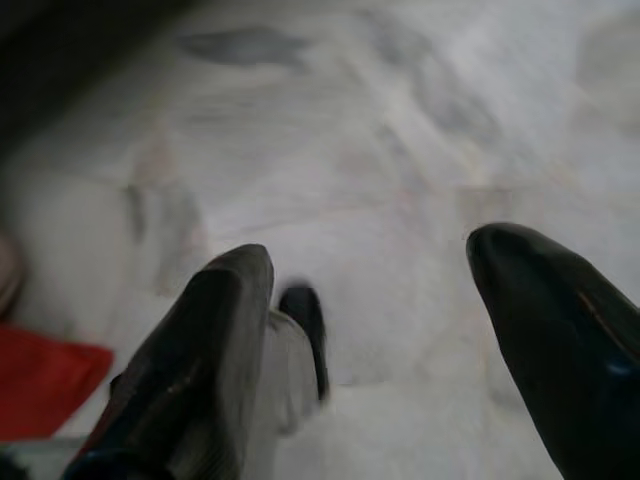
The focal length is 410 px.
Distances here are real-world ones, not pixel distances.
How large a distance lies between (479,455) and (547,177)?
1.491ft

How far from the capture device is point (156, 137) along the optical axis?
0.827 m

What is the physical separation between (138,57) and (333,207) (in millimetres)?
567

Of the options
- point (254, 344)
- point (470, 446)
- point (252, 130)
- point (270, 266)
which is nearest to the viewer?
point (254, 344)

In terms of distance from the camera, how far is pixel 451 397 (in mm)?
632

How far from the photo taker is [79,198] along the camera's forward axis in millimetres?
826

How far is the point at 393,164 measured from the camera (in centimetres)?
64.8

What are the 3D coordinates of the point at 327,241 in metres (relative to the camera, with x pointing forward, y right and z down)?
(0.648, 0.013, 0.010)

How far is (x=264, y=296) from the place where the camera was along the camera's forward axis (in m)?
0.089

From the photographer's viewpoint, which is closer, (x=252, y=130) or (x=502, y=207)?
(x=502, y=207)

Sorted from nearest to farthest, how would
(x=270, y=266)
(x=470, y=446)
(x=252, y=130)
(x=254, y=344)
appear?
(x=254, y=344)
(x=270, y=266)
(x=470, y=446)
(x=252, y=130)

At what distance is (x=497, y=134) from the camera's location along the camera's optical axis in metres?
0.642

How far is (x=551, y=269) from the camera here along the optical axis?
0.234ft

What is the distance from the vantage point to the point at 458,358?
63.2 cm

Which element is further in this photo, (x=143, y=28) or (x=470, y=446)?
(x=143, y=28)

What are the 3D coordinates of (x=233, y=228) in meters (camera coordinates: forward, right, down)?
(0.685, -0.147, -0.012)

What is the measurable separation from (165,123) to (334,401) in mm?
636

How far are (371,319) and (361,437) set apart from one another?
189 millimetres

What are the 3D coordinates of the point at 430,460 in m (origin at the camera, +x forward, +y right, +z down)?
(0.633, 0.176, 0.357)

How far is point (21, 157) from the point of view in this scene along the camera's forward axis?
854mm

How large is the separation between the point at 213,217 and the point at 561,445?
26.94 inches

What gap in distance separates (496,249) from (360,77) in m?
0.656
